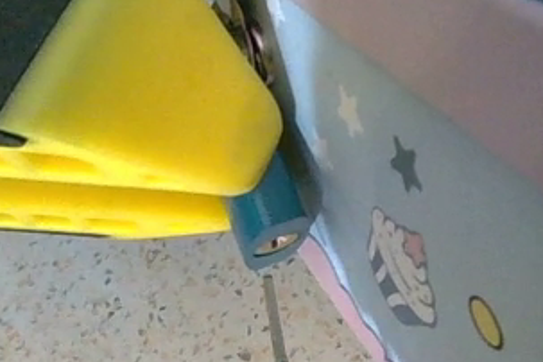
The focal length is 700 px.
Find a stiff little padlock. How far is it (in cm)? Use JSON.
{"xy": [273, 217], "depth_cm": 10.7}
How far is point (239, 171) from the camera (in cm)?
10.3
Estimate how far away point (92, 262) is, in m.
0.245
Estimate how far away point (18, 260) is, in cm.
26.1
